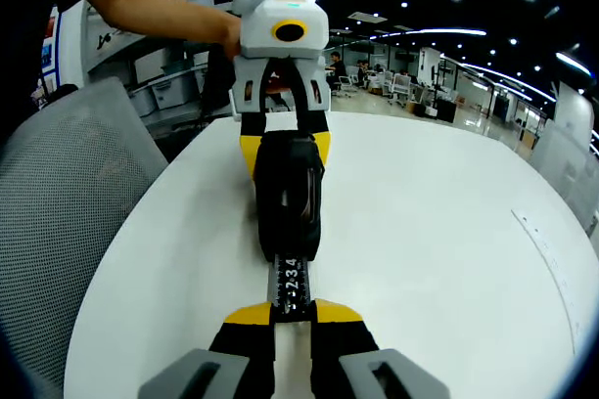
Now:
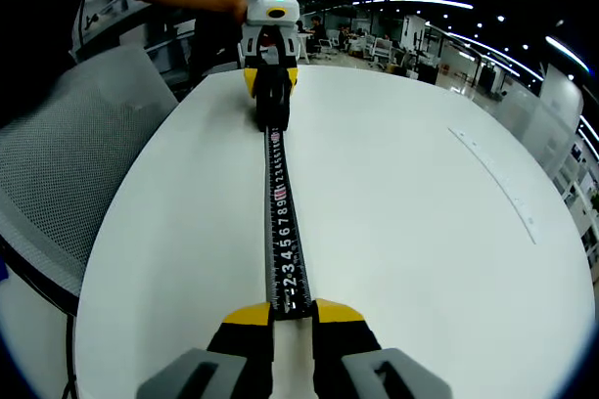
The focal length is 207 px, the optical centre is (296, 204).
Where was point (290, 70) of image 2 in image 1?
[317, 137]
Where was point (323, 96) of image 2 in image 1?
[361, 170]
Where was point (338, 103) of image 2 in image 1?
[383, 185]
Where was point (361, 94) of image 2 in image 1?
[409, 163]
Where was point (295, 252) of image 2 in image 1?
moved
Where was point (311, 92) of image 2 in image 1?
[344, 162]
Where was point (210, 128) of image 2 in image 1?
[191, 234]
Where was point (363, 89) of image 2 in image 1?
[409, 153]
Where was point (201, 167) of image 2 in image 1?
[170, 327]
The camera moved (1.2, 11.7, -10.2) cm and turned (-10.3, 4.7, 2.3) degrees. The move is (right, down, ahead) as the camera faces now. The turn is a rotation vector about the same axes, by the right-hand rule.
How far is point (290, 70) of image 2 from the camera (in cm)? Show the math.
Same point in image 1: (317, 137)
Lens distortion: too large to triangulate
Depth by eye ≈ 27.3 cm
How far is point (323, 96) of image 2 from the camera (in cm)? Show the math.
Same point in image 1: (361, 170)
Lens distortion: too large to triangulate
Depth by eye ≈ 37.2 cm
